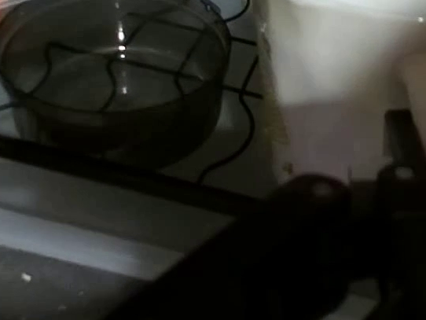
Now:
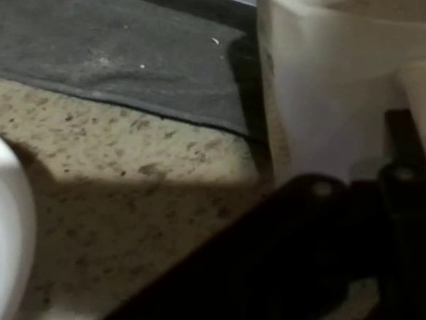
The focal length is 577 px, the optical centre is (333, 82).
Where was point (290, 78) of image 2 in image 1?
moved
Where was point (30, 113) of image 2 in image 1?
out of view
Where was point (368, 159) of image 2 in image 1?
moved
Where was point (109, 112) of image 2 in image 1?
out of view
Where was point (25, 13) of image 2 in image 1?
out of view
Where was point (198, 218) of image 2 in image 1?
out of view
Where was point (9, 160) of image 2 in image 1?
out of view
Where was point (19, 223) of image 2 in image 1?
out of view
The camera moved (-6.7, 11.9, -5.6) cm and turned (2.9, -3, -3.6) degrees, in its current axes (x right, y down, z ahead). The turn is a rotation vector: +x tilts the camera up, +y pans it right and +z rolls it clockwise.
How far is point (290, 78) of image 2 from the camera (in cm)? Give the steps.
Match in image 1: it moved, so can't triangulate
Depth ≈ 17.8 cm
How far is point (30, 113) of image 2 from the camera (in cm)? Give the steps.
Match in image 1: out of view, so can't triangulate
Depth ≈ 27.2 cm
